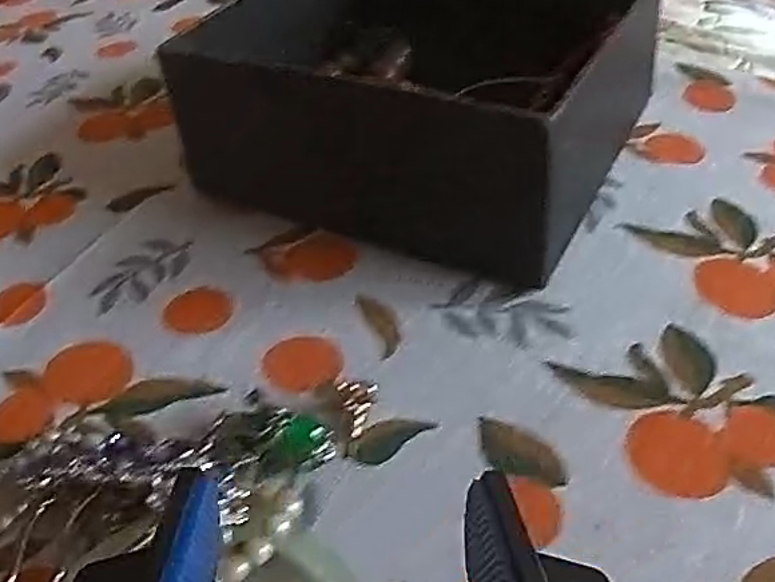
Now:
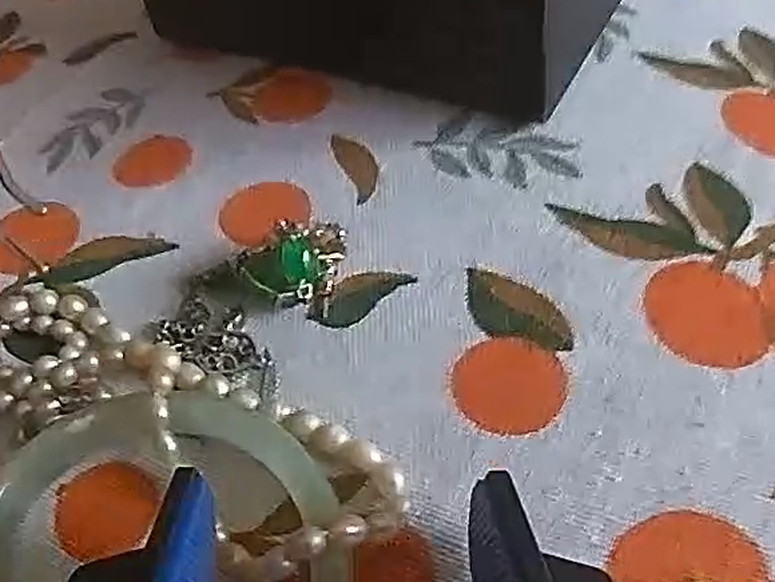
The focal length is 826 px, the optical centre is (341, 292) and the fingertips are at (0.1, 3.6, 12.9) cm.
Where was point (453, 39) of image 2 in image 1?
[467, 219]
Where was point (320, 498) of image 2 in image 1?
out of view
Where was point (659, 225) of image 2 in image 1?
[638, 379]
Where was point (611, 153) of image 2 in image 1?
[598, 316]
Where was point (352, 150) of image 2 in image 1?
[376, 310]
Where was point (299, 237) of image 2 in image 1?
[334, 387]
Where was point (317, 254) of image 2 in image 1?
[349, 403]
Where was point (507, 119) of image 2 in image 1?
[510, 286]
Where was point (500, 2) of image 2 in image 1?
[509, 190]
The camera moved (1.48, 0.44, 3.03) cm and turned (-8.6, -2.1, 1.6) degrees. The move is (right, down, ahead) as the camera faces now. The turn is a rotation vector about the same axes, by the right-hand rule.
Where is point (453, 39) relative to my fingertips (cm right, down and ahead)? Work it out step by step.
Same point in image 1: (467, 219)
Lens distortion: too large to triangulate
Estimated depth ≈ 18.1 cm
Right of the camera ≈ 2.5 cm
Down from the camera ≈ -5.8 cm
From the fingertips = (right, down, depth) - fingertips = (2.5, -5.8, 18.1) - (0.1, 3.6, 12.9) = (2.4, -9.4, 5.2) cm
Between the fingers? no
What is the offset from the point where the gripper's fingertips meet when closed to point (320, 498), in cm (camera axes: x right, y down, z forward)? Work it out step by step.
Same point in image 1: out of view, so can't triangulate
Estimated depth ≈ 13.7 cm
Right of the camera = (x - centre x) × depth / focal length = (320 - 341) × 13.7 / 826 = -0.3 cm
Down from the camera = (y - centre y) × depth / focal length = (498 - 292) × 13.7 / 826 = 3.4 cm
From the fingertips = (right, down, depth) - fingertips = (-0.3, 3.4, 13.7) - (0.1, 3.6, 12.9) = (-0.4, -0.2, 0.8) cm
Between the fingers? maybe
